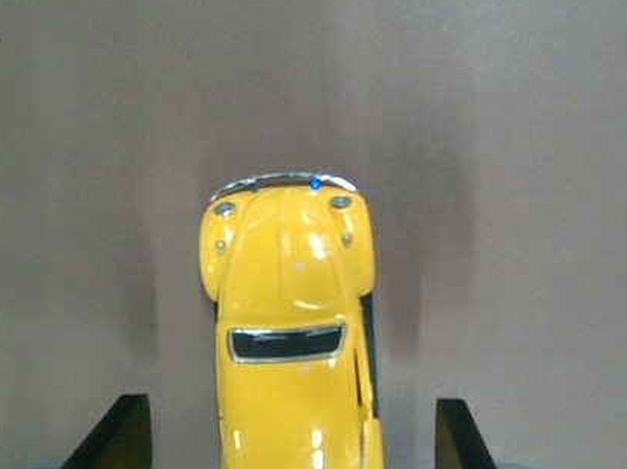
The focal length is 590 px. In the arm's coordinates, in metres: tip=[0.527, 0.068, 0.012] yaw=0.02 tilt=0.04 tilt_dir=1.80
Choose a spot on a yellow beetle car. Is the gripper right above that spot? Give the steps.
Yellow beetle car: pixel (288, 243)
Where the gripper would land: (298, 419)
Gap right in the image ~ -0.001 m
Gap up in the image ~ 0.050 m
Image right, in the arm's axes = (cos(yaw), sin(yaw)) = (cos(0.02), sin(0.02)) = (1.000, 0.020)
Image up, in the arm's axes = (-sin(yaw), cos(yaw)) = (-0.020, 1.000)
Move = gap right * image right + gap up * image up = -0.001 * (1.000, 0.020) + 0.050 * (-0.020, 1.000) = (-0.002, 0.050) m
Goal = tip + move = (0.527, 0.068) + (-0.002, 0.050) = (0.525, 0.118) m
Distance to move = sqrt((-0.002)**2 + 0.050**2) = 0.050 m
Lined up (within 0.02 m)? 0.050 >= 0.02, so no
